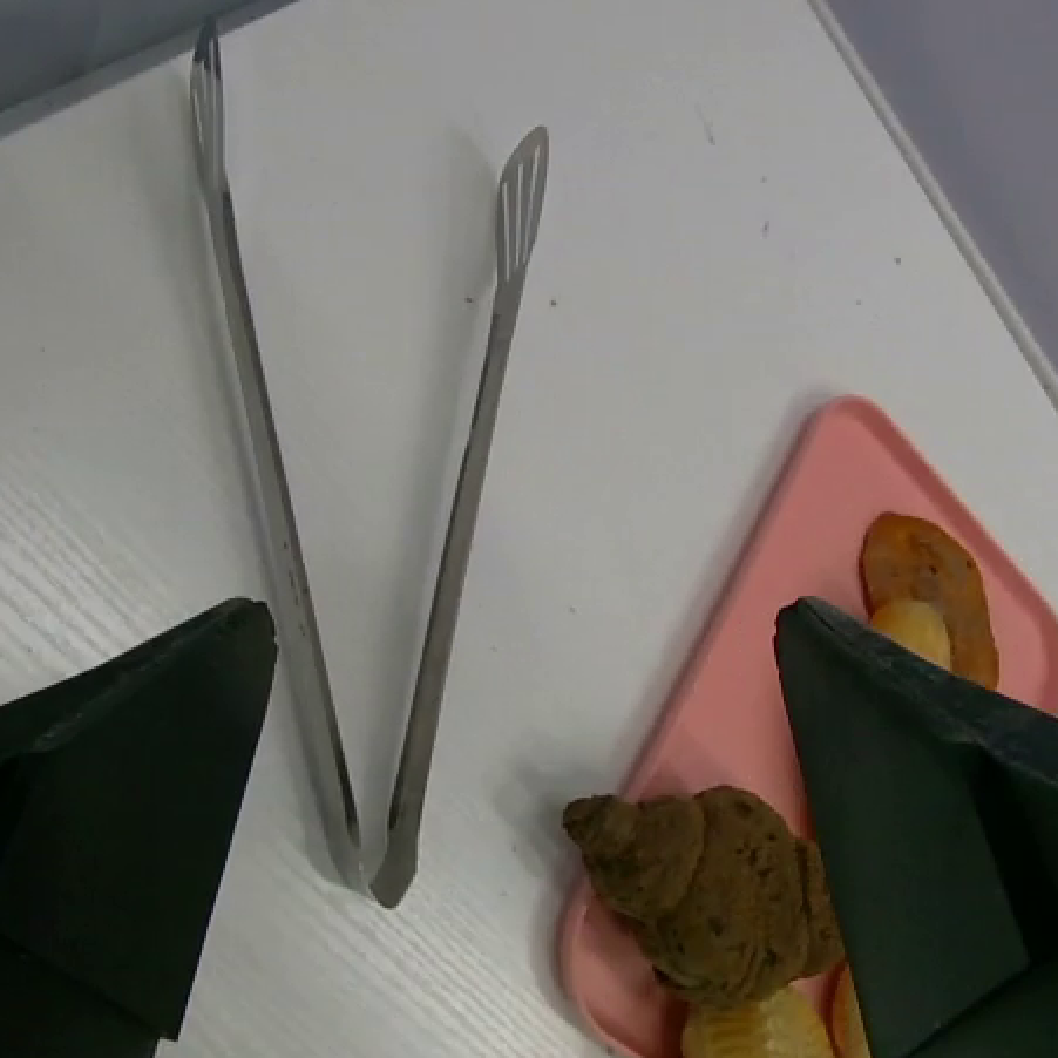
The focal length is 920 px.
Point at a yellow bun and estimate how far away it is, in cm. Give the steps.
Location: (911, 620)
Edges: (884, 606), (948, 644)
Apparent span = √((948 − 884)² + (644 − 606)²) = 74 px
Actual span ≈ 3.1 cm
Distance = focal length × actual span / apparent span = 920 × 3.1 / 74 = 38.5 cm
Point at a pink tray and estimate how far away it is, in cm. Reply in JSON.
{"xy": [852, 468], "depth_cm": 44.2}
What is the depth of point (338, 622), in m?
0.296
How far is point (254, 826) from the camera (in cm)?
27.0
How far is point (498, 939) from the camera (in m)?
0.304
